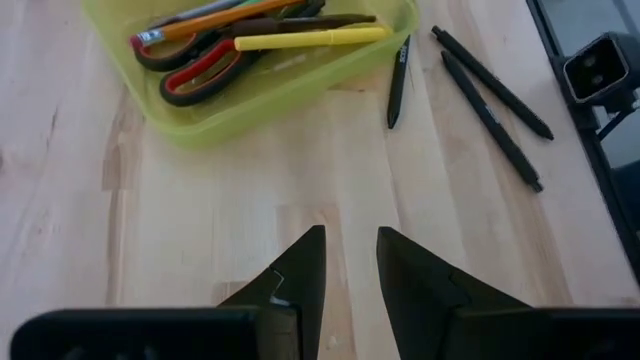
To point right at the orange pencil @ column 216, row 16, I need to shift 0.09m left and 0.09m up.
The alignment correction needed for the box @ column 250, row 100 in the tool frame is 0.06m left and 0.03m up.
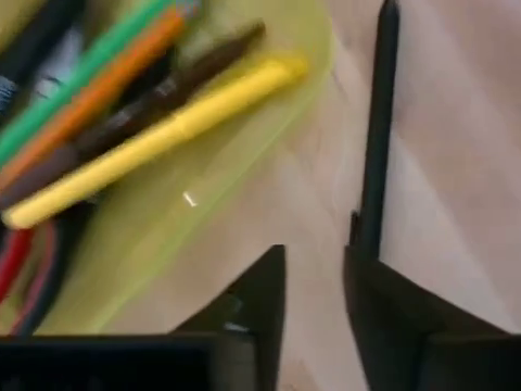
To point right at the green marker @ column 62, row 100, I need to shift 0.11m left and 0.04m up.
